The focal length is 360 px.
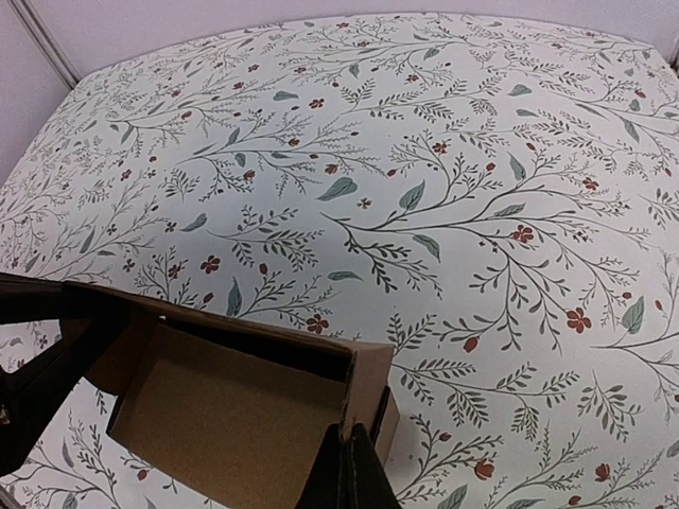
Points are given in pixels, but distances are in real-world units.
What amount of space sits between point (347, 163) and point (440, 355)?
178 millimetres

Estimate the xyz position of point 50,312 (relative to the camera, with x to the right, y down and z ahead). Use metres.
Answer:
(-0.096, 0.020, 0.092)

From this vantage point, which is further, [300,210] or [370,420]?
[300,210]

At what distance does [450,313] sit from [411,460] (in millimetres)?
98

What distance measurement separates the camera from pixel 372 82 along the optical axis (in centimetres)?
36.4

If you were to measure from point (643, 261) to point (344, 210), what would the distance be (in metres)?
0.247

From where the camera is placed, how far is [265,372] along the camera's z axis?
5.21 inches

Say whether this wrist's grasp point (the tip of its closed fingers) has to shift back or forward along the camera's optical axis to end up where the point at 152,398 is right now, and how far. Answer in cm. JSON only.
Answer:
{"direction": "forward", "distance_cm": 4.1}

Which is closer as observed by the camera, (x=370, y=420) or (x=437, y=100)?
(x=370, y=420)

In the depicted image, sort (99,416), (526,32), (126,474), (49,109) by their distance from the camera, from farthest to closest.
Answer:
(49,109) → (526,32) → (99,416) → (126,474)

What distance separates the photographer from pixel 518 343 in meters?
0.209

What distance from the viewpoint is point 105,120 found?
17.96 inches

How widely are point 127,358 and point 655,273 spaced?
13.65 inches

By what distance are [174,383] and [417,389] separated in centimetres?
14.1

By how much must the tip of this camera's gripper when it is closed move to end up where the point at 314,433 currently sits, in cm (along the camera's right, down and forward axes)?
(-1.1, 1.3, 2.7)

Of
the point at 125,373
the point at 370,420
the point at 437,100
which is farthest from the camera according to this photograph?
the point at 437,100

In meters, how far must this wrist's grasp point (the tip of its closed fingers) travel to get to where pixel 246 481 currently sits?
0.056

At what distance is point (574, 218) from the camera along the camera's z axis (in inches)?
9.58

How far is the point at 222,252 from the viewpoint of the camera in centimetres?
28.4

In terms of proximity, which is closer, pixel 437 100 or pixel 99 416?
pixel 99 416

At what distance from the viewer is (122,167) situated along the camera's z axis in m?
0.378

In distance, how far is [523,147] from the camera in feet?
0.938

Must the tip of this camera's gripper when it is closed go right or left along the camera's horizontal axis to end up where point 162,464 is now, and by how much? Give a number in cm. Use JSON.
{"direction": "left", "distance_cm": 7.6}

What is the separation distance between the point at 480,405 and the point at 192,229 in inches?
10.51

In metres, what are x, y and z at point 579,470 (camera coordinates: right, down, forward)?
(0.146, 0.134, 0.160)

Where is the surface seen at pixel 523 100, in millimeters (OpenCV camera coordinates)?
(187, -156, 316)

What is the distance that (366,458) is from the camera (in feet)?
0.239
